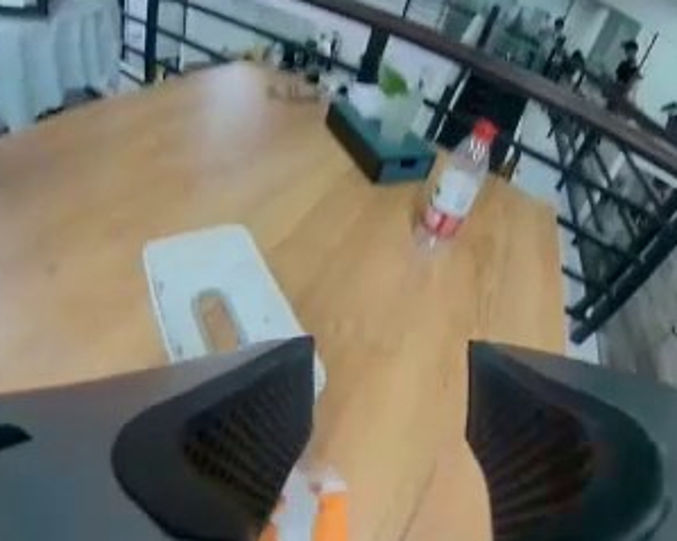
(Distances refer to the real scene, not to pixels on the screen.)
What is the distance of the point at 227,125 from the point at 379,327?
527mm

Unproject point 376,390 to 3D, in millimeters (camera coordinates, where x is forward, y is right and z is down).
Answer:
(409, 42, 143)

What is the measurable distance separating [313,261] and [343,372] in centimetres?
17.0

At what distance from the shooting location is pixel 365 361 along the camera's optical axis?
1.415 ft

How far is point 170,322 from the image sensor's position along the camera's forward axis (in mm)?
395

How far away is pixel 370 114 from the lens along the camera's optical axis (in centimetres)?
71.8

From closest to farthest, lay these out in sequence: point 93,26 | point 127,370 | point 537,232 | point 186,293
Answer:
point 127,370 → point 186,293 → point 537,232 → point 93,26

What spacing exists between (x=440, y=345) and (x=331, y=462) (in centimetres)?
20.8

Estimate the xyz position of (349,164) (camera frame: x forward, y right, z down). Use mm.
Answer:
(703, 21, -224)

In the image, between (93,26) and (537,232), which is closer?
(537,232)

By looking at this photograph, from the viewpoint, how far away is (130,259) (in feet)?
1.432

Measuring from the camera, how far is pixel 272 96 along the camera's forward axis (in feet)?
2.703

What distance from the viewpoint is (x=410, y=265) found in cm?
55.0

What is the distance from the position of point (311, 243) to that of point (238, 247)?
4.91 inches

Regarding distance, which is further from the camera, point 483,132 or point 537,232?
point 537,232

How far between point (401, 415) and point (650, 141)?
3.787 feet

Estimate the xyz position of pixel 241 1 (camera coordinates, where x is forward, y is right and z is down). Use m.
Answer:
(6.392, -2.554, -6.085)

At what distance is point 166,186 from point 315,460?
448 mm

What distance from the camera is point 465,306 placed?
1.700 feet

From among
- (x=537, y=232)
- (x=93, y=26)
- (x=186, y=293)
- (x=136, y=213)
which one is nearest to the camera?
(x=186, y=293)

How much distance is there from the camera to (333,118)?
0.740 metres

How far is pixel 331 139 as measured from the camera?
0.751 metres

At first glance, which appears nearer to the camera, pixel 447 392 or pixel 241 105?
pixel 447 392
